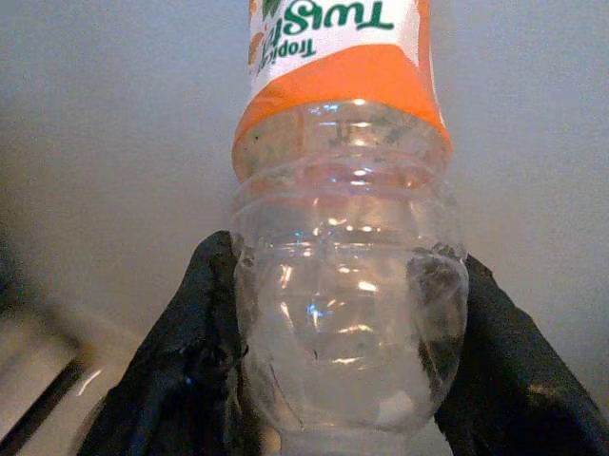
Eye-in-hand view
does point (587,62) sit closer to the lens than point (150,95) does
Yep
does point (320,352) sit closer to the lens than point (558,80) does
Yep
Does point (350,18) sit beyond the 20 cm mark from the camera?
Nope
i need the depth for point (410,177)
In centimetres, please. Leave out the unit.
8.0
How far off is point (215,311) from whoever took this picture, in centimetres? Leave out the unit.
7.1
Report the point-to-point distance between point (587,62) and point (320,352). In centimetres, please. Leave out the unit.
15.6
